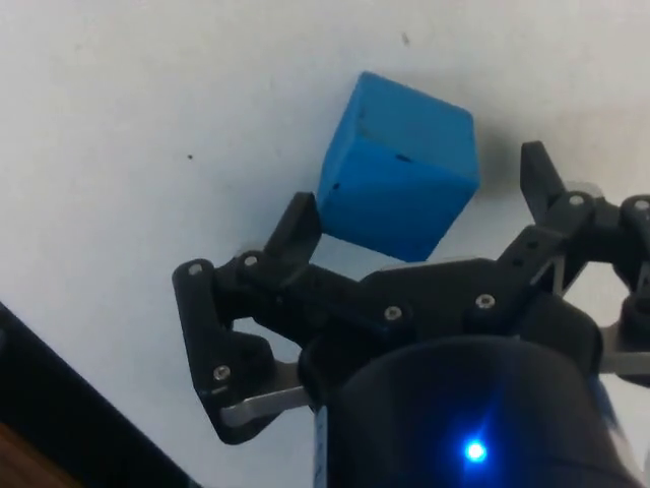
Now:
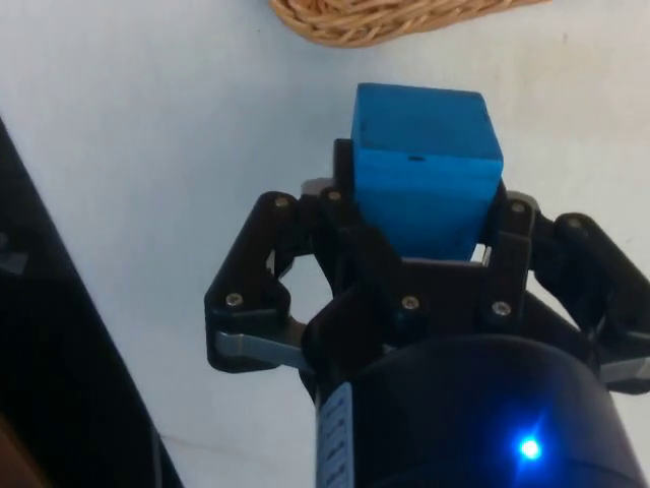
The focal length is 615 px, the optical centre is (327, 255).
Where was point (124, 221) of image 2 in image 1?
[20, 244]
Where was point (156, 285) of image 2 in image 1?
[93, 312]
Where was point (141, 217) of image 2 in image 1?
[35, 236]
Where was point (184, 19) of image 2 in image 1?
out of view
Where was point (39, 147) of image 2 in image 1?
out of view
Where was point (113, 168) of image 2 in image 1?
out of view
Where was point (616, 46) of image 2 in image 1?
out of view
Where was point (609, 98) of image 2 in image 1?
out of view
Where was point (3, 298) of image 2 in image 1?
out of view
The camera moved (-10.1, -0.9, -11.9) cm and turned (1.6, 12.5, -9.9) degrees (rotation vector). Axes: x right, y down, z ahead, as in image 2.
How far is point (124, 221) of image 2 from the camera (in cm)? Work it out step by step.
Same point in image 1: (20, 244)
Lens distortion: small
Corrected for the turn = (20, 244) rotated by (-1.6, -12.5, 9.9) degrees = (-164, 188)
Shift in x = -164 − 124 = -288 px
Pixels from centre = -164 − 327 = -491 px
Depth = (focal length × move right − pixels from centre × move ahead) / shift = (615 × (-10.1) − (-491) × (-11.9)) / (-288) = (-6211.5 − 5842.9) / (-288) = -12054.4 / (-288) = 41.9 cm
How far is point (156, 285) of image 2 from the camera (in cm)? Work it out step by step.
Same point in image 1: (93, 312)
Lens distortion: small
Corrected for the turn = (93, 312) rotated by (-1.6, -12.5, 9.9) degrees = (-87, 279)
Shift in x = -87 − 156 = -243 px
Pixels from centre = -87 − 327 = -414 px
Depth = (focal length × move right − pixels from centre × move ahead) / shift = (615 × (-10.1) − (-414) × (-11.9)) / (-243) = (-6211.5 − 4926.6) / (-243) = -11138.1 / (-243) = 45.8 cm
